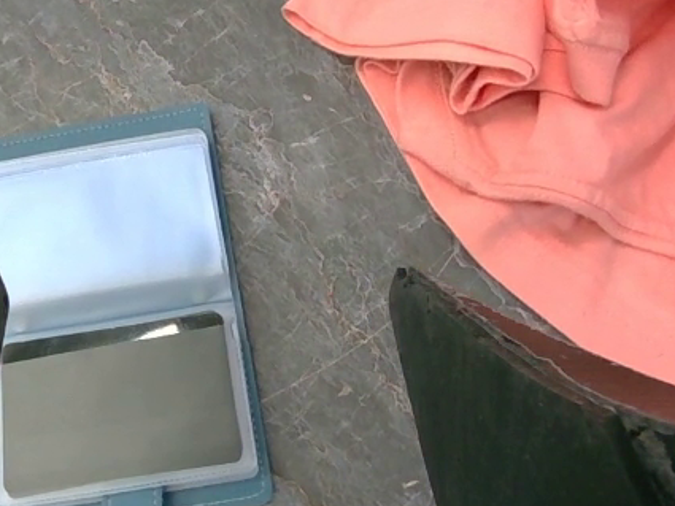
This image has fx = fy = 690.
Report the depth value at the spot at pixel column 102, row 78. Report lengths in inches. Number only. 11
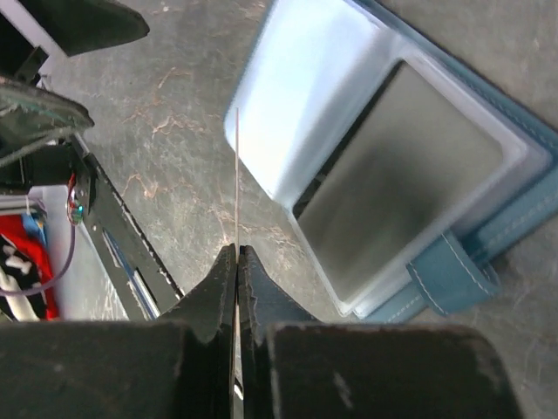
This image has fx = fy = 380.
Report the depth value at the spot at pixel column 553, row 236. Report lengths in inches. Number only. 5
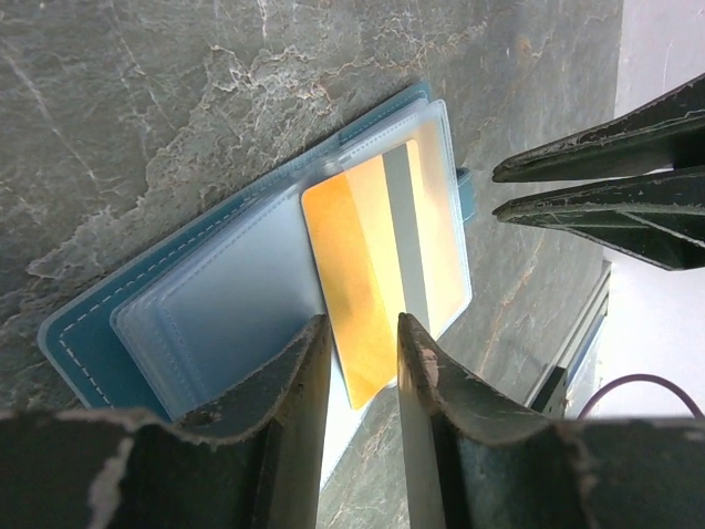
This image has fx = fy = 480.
Report the depth value at the spot at pixel column 27, row 120. Report lengths in inches. Number only. 4
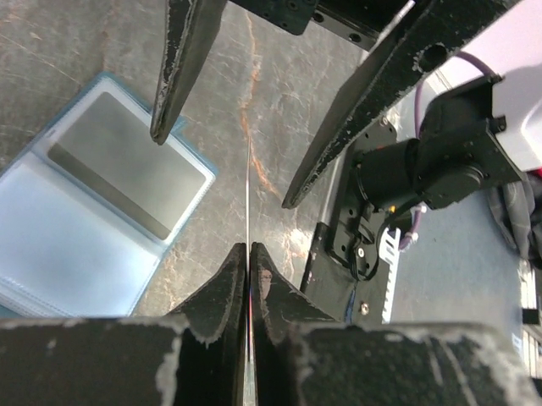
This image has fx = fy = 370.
Report the depth value at the spot at pixel column 277, row 194. Report lengths in inches. Number only. 13
